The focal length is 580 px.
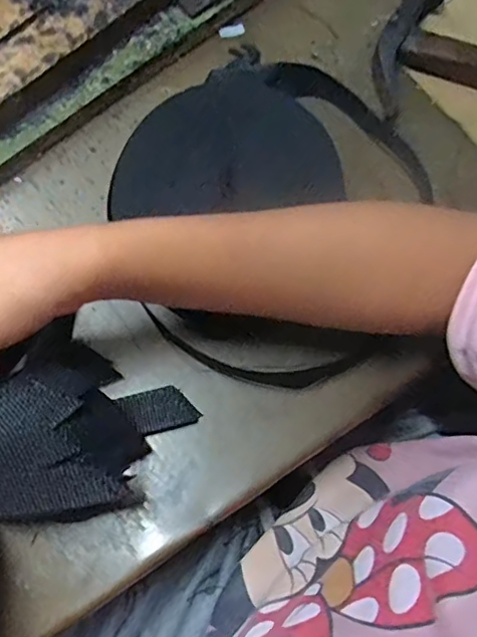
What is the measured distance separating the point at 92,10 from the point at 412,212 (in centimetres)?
27.0

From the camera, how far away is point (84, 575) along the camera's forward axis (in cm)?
33.5

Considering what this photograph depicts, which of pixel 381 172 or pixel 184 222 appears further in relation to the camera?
pixel 381 172

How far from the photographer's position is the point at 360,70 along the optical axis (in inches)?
18.63

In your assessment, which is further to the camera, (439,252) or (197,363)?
(197,363)

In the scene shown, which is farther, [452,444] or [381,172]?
[381,172]

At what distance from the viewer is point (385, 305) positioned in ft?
1.07

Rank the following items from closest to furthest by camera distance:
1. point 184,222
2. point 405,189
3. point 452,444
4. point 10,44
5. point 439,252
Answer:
point 184,222 < point 439,252 < point 452,444 < point 10,44 < point 405,189

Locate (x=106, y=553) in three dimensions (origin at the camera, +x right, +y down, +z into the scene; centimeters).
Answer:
(-8.3, 14.8, 34.2)

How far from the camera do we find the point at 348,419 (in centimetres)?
38.8

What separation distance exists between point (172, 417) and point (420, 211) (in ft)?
0.62

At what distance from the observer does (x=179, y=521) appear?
0.36 metres

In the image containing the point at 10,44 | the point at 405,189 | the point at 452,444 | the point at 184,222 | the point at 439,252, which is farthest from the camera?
the point at 405,189

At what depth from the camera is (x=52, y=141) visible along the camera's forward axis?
0.42 m

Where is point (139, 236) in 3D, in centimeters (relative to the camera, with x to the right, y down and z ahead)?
(-4.8, -3.7, 27.2)

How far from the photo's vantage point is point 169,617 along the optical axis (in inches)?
17.39

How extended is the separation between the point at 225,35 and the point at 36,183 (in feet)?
0.64

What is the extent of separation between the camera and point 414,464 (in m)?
0.39

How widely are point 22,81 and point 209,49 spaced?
151 millimetres

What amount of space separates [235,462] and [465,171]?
0.895 feet

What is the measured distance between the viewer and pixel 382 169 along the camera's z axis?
45.9 cm

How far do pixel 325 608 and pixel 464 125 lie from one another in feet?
1.17

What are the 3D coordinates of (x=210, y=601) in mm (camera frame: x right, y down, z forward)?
(-23, 218, 424)
